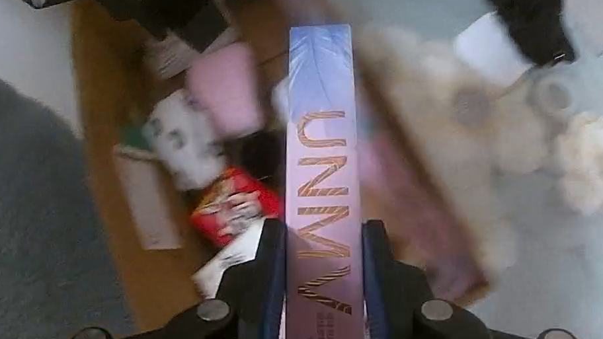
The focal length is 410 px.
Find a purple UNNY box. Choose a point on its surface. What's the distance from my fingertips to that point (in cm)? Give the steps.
Where the fingertips would meet: at (326, 234), depth ≈ 12.9 cm
Purple UNNY box: at (321, 194), depth ≈ 12.0 cm
Forward = object depth - fingertip depth = 12.0 - 12.9 = -0.9 cm
Right of the fingertips ≈ -0.1 cm
Down from the fingertips ≈ -1.5 cm
Straight-line distance = √(forward² + right² + down²) = √((-0.9)² + (-0.1)² + (-1.5)²) = 1.8 cm
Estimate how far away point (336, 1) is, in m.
0.347
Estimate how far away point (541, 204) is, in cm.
27.4
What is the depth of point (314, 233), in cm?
11.4
